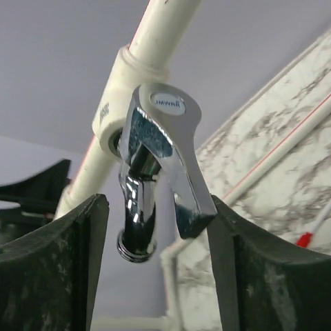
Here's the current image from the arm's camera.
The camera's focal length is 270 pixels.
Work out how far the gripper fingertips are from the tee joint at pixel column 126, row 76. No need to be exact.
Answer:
Approx. 0.07m.
